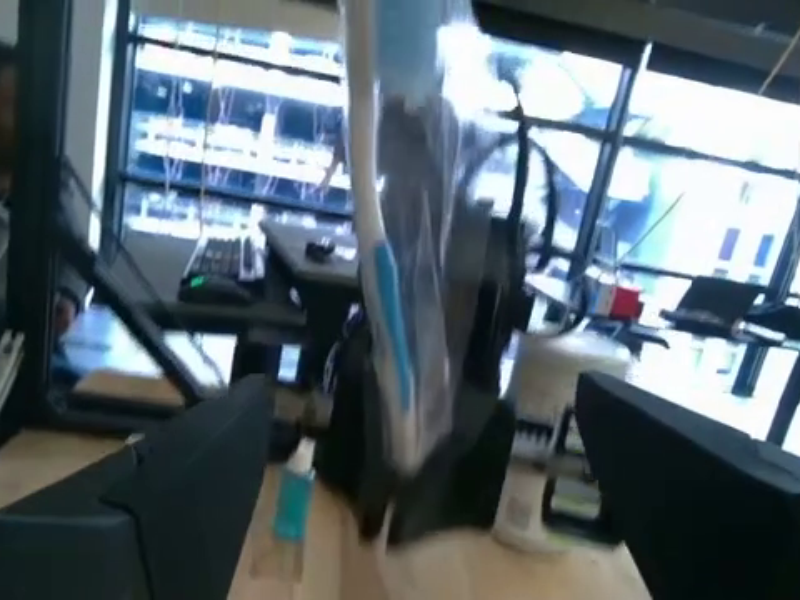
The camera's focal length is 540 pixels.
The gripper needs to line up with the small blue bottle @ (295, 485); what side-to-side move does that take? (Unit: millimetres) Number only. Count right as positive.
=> -90
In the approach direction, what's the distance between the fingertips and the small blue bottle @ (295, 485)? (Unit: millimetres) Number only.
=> 298
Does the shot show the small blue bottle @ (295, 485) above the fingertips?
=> no
